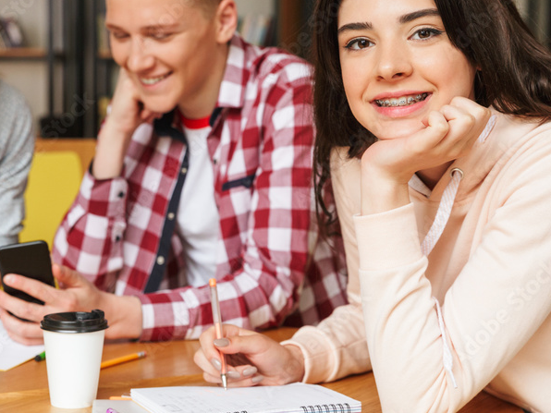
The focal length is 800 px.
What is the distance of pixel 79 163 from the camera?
208 centimetres

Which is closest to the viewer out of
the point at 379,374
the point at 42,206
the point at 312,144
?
the point at 379,374

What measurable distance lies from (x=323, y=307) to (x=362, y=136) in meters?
0.52

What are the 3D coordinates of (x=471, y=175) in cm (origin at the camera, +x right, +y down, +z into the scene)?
(27, -4, 110)

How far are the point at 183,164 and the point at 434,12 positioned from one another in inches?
29.4

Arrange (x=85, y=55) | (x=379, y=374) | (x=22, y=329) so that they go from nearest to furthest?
(x=379, y=374) → (x=22, y=329) → (x=85, y=55)

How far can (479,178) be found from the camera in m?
1.10

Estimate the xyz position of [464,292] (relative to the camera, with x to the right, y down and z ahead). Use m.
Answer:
(0.22, 0.10, 0.96)

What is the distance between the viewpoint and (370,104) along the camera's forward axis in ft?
3.65

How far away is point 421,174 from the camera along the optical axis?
123 cm

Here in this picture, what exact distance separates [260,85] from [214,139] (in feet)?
0.48

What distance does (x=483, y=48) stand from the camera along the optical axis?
1087 millimetres

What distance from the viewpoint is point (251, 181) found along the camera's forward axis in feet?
5.14

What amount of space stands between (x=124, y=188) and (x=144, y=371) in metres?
0.58

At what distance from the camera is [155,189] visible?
5.54ft

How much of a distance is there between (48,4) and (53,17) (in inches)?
4.3

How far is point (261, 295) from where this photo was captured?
1381mm

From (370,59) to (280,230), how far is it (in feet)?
1.45

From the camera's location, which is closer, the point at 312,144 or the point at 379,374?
the point at 379,374

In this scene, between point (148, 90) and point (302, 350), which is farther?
point (148, 90)

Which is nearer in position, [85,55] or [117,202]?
[117,202]

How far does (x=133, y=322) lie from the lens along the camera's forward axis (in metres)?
1.27

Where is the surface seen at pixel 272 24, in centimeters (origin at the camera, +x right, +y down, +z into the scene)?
(-2, -107, 469)
